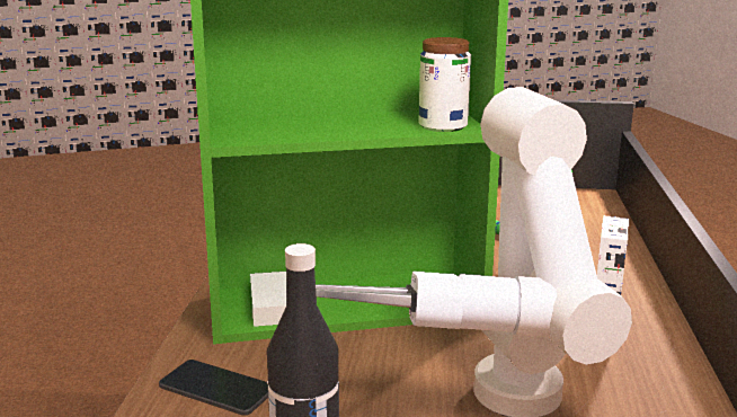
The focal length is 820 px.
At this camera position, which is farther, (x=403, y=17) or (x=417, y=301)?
(x=403, y=17)

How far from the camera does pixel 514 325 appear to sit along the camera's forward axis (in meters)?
0.951

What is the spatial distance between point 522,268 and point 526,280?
65mm

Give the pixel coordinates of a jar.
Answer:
[444, 83]

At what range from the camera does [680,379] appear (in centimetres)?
116.8

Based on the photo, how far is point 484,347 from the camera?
4.090 ft

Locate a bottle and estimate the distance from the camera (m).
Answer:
(303, 369), 0.842 m

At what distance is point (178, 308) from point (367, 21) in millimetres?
1726

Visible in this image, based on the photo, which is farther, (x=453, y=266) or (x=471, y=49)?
(x=453, y=266)

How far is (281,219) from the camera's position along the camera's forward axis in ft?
4.508

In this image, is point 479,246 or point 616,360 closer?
point 616,360

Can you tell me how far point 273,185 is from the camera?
135.1 centimetres

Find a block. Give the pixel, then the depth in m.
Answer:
(268,298), 1.297 m

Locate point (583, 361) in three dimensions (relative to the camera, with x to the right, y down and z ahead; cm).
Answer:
(24.4, 17.3, 94.2)

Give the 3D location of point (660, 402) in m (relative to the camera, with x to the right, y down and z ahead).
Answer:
(0.392, 0.261, 1.113)

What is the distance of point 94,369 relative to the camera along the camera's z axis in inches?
94.88

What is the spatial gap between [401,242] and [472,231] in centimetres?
14.3

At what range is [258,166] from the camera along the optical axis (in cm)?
133.4

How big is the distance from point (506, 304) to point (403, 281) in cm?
49.4

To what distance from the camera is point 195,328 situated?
4.260 feet
